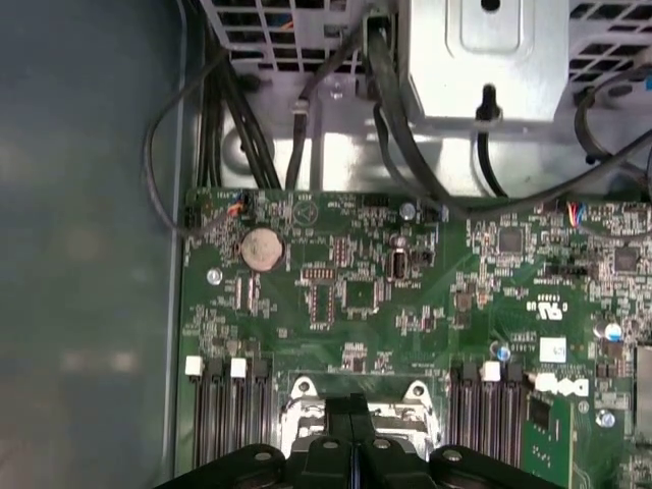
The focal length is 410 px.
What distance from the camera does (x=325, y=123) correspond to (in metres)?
0.217

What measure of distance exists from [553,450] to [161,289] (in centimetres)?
18.5

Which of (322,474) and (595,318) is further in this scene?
(595,318)

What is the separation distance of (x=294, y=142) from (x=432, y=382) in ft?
0.465

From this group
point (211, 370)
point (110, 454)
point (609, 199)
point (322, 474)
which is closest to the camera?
point (322, 474)

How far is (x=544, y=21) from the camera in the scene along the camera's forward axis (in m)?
0.120

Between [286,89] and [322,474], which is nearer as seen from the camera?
[322,474]

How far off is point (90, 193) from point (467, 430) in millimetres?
189

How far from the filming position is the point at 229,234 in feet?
0.660

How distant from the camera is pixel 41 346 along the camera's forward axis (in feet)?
0.333

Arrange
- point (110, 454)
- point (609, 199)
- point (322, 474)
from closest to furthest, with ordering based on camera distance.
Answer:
point (322, 474), point (110, 454), point (609, 199)

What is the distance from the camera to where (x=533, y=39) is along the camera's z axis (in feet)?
0.394

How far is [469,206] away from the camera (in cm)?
19.7

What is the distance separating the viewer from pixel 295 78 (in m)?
0.215

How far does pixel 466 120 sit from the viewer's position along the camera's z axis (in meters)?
0.123

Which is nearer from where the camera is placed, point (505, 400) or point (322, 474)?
point (322, 474)

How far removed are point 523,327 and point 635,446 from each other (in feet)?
0.260

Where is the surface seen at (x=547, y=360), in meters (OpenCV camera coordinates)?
(0.110, 0.055, 0.198)

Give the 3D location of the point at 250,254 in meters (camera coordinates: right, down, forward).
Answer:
(-0.036, 0.003, 0.195)

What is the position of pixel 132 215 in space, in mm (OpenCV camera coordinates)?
(-72, -13, 153)

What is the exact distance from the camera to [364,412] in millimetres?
138

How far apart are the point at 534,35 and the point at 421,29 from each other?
34mm

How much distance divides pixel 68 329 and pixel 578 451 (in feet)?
0.745
